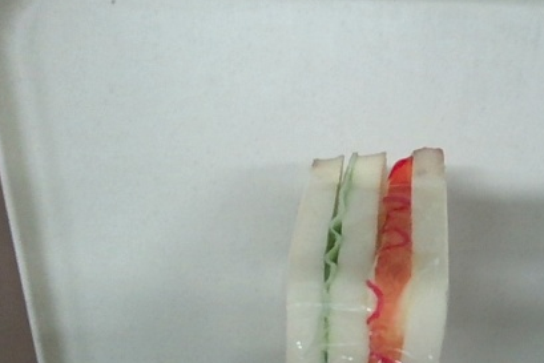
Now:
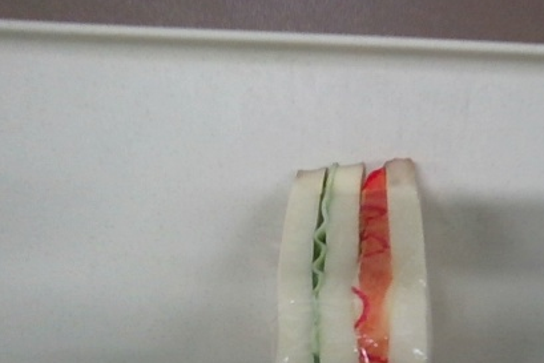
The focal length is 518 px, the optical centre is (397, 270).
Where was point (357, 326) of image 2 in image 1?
moved
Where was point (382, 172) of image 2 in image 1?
moved
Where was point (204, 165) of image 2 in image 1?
[298, 94]
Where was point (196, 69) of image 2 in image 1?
[294, 4]
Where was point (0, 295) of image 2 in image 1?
[113, 217]
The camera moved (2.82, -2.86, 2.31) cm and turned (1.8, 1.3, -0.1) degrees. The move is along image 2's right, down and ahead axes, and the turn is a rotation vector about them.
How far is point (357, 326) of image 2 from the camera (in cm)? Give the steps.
In image 1: it moved, so can't triangulate
Estimated depth ~ 14.4 cm
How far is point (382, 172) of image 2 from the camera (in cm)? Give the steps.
In image 1: it moved, so can't triangulate
Estimated depth ~ 18.9 cm
